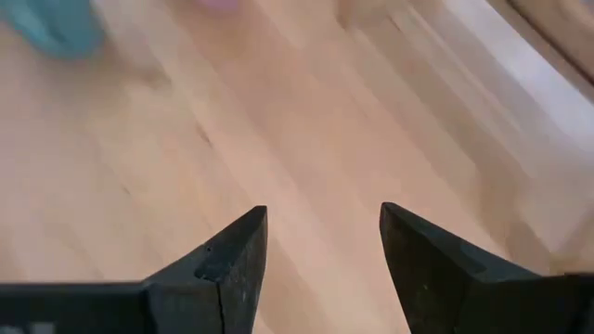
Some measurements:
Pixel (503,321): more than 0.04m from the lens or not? yep
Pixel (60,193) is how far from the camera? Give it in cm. 27
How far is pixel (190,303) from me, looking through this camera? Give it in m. 0.04
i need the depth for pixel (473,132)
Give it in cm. 35
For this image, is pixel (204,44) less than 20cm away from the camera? nope
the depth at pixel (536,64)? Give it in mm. 402
